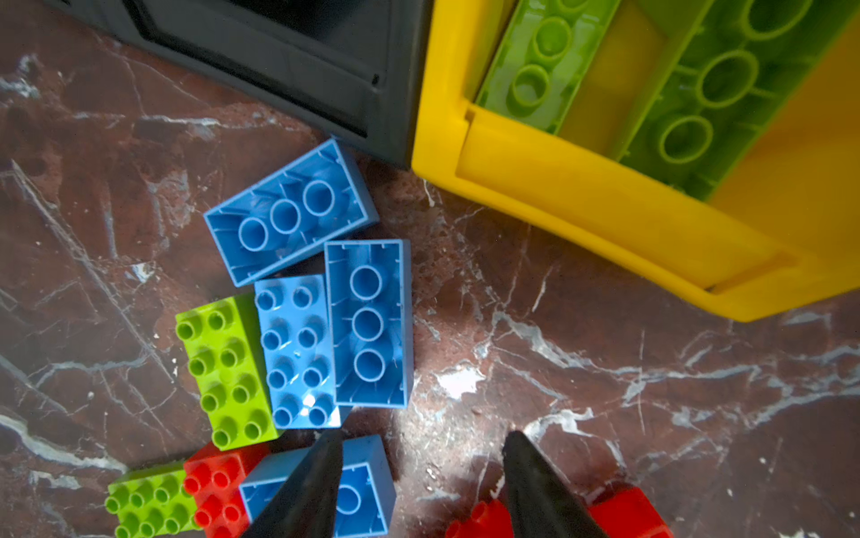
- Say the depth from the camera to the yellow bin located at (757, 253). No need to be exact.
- 3 in
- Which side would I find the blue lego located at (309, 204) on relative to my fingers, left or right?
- Left
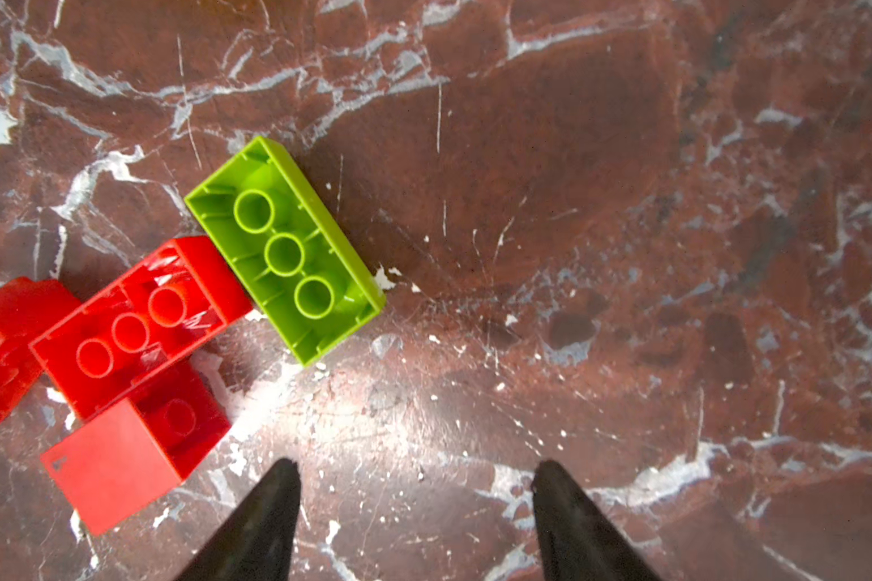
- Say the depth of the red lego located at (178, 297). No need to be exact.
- 5 in
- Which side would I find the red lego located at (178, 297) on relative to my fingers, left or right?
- Left
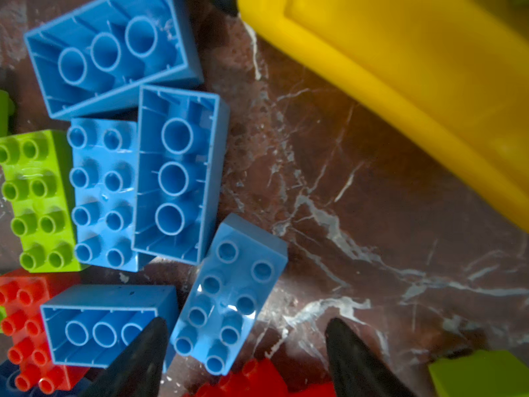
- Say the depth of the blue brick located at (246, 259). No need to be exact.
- 4 in
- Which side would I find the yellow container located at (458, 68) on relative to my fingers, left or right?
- Right
